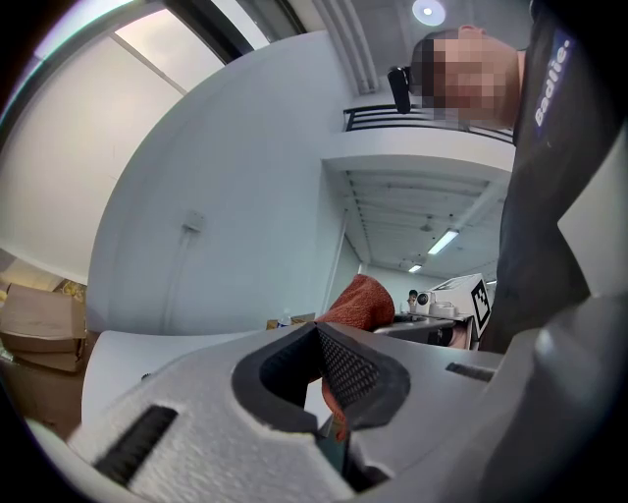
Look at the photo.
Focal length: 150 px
For this image, determine the depth of pixel (211,246). No need to be exact. Say it as you would aloud.
Answer:
Sixty-five centimetres.
Roughly how far is pixel (222,307) from pixel (239,263) in the actual scene? No need to be exact. Say it as you would aloud.
Answer:
Twenty-seven centimetres.
If I drew a straight line from pixel (289,189) to pixel (218,251), how long would it be? No need to be exact. Say it as you would aloud.
Answer:
Seventy-two centimetres.
Which is the far one, pixel (218,251) or pixel (239,263)?
Answer:
Pixel (239,263).
At what distance from the camera does pixel (248,172) appear? No need to be exact. Say it as you would aloud.
Answer:
Seventy-six centimetres.
How far does pixel (222,307) lie from the point of view of this shot? No need to be exact. Say it as you would aloud.
Answer:
Seventy-three centimetres.
